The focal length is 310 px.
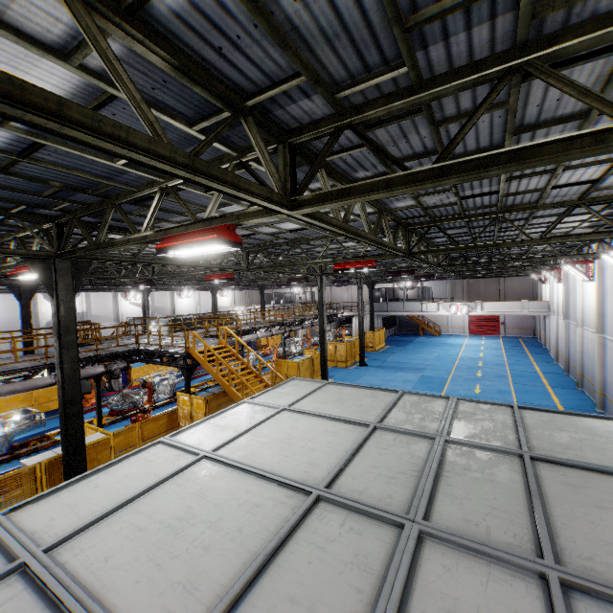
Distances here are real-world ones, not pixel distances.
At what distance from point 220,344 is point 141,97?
1520cm

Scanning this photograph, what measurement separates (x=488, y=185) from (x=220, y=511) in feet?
26.9

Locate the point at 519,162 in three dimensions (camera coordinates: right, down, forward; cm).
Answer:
(214, -145, 308)

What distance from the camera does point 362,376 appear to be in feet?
80.5

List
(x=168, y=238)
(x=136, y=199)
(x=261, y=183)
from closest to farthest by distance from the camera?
1. (x=261, y=183)
2. (x=168, y=238)
3. (x=136, y=199)

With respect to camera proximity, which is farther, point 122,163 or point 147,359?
point 147,359

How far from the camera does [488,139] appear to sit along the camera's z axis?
4938mm

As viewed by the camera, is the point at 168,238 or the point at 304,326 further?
the point at 304,326

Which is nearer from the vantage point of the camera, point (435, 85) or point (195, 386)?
point (435, 85)

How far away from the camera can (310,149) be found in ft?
16.5

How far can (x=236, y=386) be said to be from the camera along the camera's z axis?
51.5 feet

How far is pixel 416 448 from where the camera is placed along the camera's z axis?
4.48 m

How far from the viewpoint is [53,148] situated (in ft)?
15.4

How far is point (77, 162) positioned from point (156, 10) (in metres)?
3.76

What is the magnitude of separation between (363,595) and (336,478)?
149cm

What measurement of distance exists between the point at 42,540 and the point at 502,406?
7.02 m

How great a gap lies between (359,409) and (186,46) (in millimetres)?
5911

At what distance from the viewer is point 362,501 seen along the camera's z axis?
3.32 metres

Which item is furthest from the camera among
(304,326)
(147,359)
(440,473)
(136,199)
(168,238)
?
(304,326)

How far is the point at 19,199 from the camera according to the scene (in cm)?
691

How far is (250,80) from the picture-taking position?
133 inches

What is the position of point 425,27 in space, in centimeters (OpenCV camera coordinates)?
(108, -253, 278)

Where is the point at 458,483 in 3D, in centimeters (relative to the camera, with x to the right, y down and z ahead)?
(181, 211, 365)
